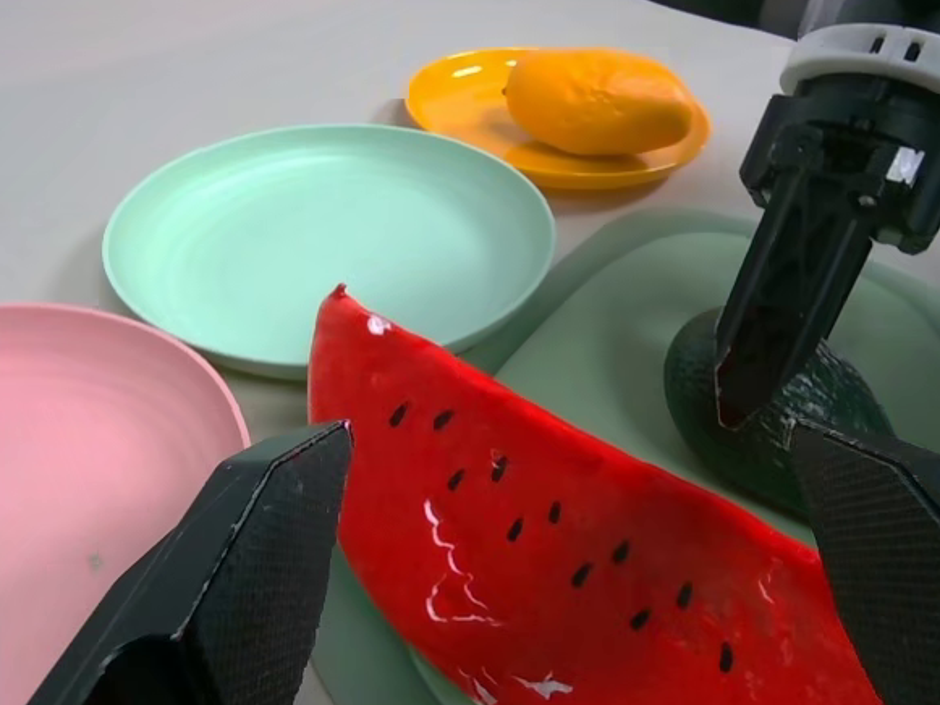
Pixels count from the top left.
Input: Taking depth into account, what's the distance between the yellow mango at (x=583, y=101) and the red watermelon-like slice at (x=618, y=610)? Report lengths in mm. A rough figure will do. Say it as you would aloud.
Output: two hundred ninety-eight millimetres
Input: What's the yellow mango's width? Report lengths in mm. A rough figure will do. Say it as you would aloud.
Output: sixty millimetres
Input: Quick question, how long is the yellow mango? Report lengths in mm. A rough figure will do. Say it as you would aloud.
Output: one hundred four millimetres
